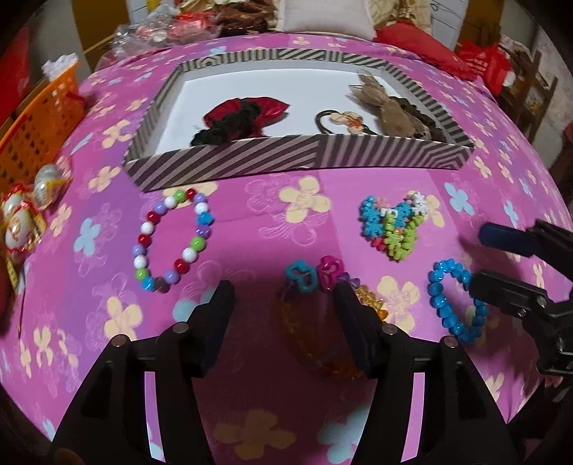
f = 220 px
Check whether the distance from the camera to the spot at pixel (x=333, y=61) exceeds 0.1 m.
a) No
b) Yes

b

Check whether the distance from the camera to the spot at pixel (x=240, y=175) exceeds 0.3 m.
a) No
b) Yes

a

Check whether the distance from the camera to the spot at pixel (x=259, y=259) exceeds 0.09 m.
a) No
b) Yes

b

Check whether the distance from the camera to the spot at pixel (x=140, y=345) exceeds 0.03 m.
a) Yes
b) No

a

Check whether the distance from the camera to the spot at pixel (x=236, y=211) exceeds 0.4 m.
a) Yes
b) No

b

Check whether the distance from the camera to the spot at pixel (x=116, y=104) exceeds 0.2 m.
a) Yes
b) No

a

